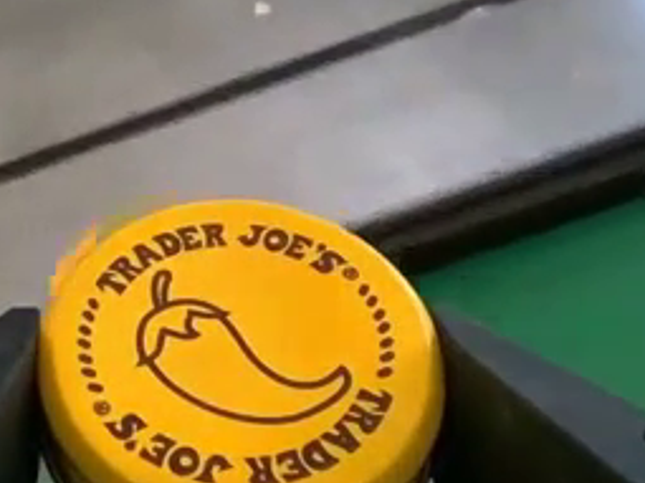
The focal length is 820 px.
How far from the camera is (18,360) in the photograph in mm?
85

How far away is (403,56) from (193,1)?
589 mm

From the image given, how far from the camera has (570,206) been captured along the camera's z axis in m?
0.32

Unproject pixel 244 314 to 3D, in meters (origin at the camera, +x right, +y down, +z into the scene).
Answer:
(-0.010, 0.009, 0.103)

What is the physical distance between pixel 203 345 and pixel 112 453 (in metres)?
0.02

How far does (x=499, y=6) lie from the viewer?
6.135 ft

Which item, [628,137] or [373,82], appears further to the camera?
[373,82]

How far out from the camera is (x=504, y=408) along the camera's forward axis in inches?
3.40

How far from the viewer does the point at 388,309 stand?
0.11 m

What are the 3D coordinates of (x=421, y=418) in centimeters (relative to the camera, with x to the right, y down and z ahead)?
(1.0, 1.9, 9.4)

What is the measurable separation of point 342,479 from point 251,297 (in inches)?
1.01

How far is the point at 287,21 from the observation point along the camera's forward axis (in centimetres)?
192.1

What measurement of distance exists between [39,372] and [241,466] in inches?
0.99

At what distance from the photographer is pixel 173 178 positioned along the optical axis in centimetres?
159.2

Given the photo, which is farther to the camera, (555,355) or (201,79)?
(201,79)

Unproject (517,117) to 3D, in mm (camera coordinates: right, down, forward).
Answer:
(347, -231, 1619)

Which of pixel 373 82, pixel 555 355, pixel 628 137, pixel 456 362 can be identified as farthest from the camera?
pixel 373 82

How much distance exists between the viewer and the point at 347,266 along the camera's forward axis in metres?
0.11

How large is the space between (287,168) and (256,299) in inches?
58.45

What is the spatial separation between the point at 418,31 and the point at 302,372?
5.970 ft

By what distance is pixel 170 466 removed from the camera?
0.288 ft

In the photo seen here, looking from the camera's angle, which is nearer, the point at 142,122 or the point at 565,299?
the point at 565,299

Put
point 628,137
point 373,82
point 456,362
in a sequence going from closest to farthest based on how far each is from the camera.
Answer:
point 456,362, point 628,137, point 373,82
